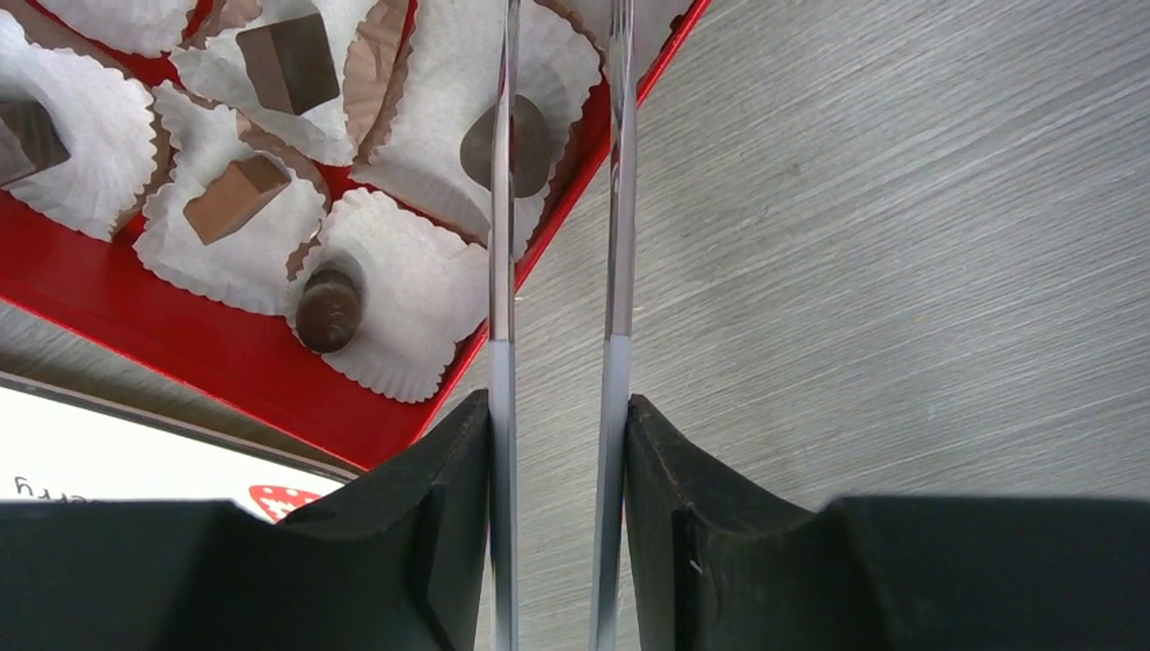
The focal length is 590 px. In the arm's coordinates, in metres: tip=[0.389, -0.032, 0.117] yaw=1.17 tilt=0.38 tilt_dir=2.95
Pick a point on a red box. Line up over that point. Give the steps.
Red box: at (229, 351)
Spot straight below the gripper: (580, 253)
Gap right in the picture ≈ -0.134 m
Gap up in the picture ≈ -0.029 m
Picture right, in the arm's axes = (cos(yaw), sin(yaw)) = (cos(1.17), sin(1.17)) = (0.390, 0.921)
Picture up, in the arm's axes = (-sin(yaw), cos(yaw)) = (-0.921, 0.390)
Move = gap right × picture right + gap up × picture up = -0.134 × (0.390, 0.921) + (-0.029) × (-0.921, 0.390) = (-0.026, -0.135) m
Goal = tip + move = (0.389, -0.032) + (-0.026, -0.135) = (0.363, -0.167) m
Distance to move = √((-0.026)² + (-0.135)²) = 0.137 m
Lined up before the move (within 0.02 m)? 0.137 ≥ 0.02, so no
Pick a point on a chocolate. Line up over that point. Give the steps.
Chocolate: at (285, 48)
Spot straight below the gripper: (580, 253)
Gap right in the picture ≈ -0.094 m
Gap up in the picture ≈ 0.078 m
Picture right, in the arm's axes = (cos(yaw), sin(yaw)) = (cos(1.17), sin(1.17)) = (0.390, 0.921)
Picture up, in the arm's axes = (-sin(yaw), cos(yaw)) = (-0.921, 0.390)
Move = gap right × picture right + gap up × picture up = -0.094 × (0.390, 0.921) + 0.078 × (-0.921, 0.390) = (-0.108, -0.056) m
Goal = tip + move = (0.389, -0.032) + (-0.108, -0.056) = (0.281, -0.088) m
Distance to move = √((-0.108)² + (-0.056)²) = 0.122 m
Lined up before the move (within 0.02 m)? 0.122 ≥ 0.02, so no
